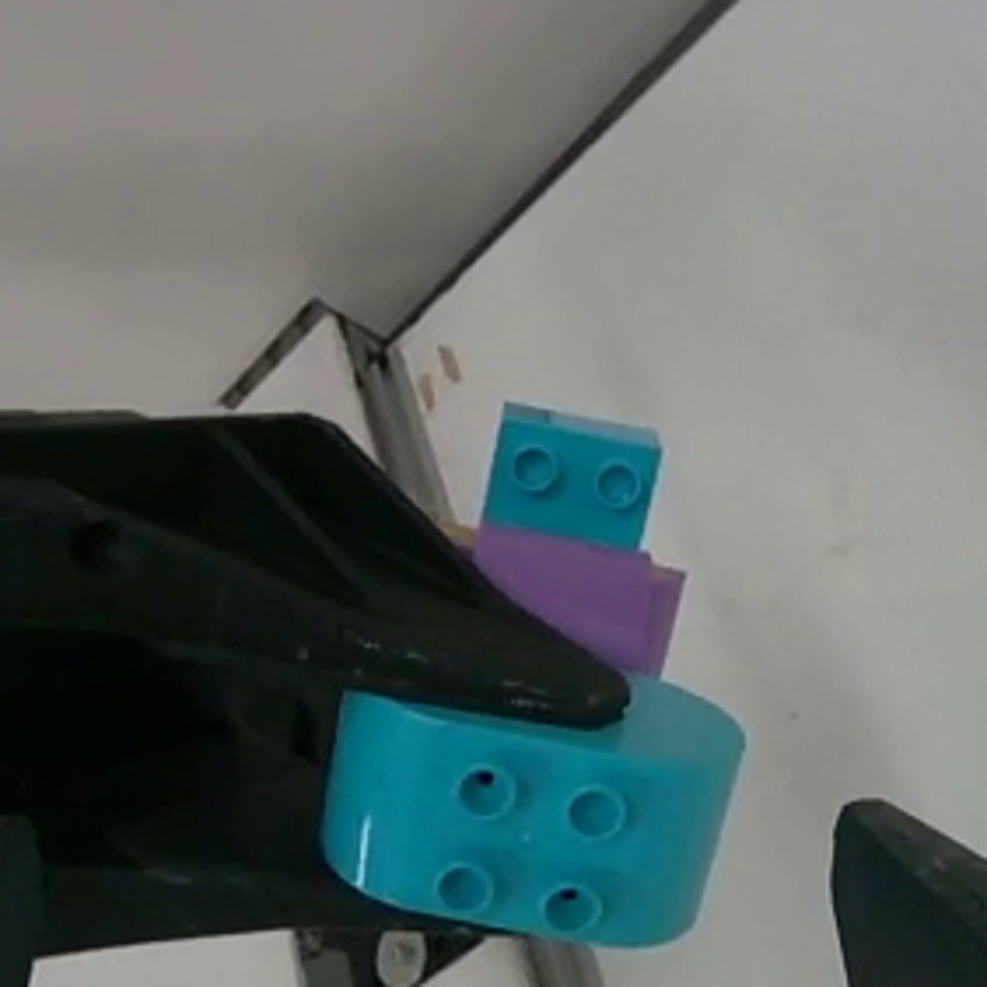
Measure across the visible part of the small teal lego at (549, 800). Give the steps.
Actual span ≈ 6.0 cm
Endpoints: (333, 771), (722, 824)
Apparent span = √((722 - 333)² + (824 - 771)²) = 393 px
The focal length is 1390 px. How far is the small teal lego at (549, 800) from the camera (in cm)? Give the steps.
Depth = focal length × actual span / apparent span = 1390 × 6.0 / 393 = 21.2 cm
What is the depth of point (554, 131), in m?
0.77
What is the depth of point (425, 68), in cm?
71.3
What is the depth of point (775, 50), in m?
0.60
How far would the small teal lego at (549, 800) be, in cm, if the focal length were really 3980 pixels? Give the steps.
Depth = focal length × actual span / apparent span = 3980 × 6.0 / 393 = 60.8 cm
